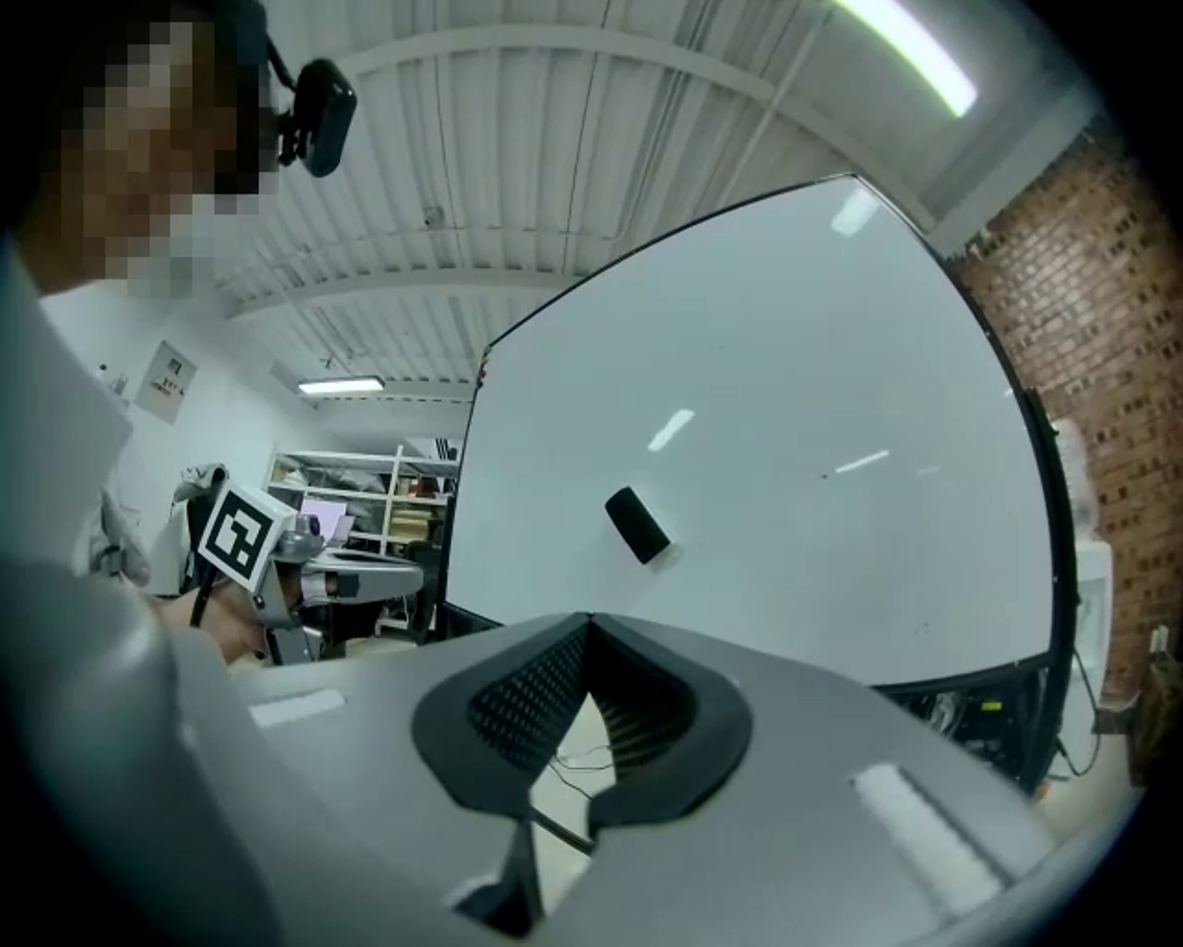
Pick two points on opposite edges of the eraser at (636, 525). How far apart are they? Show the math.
Physical span ≈ 11.2 cm
Endpoints: (614, 496), (659, 556)
Apparent span = √((659 - 614)² + (556 - 496)²) = 75 px
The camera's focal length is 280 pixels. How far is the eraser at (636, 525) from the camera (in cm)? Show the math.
Depth = focal length × physical span / apparent span = 280 × 11.2 / 75 = 41.8 cm
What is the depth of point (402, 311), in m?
2.098
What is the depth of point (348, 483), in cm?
318.9
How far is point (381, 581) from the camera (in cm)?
19.8
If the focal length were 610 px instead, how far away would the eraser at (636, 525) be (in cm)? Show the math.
Depth = focal length × physical span / apparent span = 610 × 11.2 / 75 = 91.1 cm
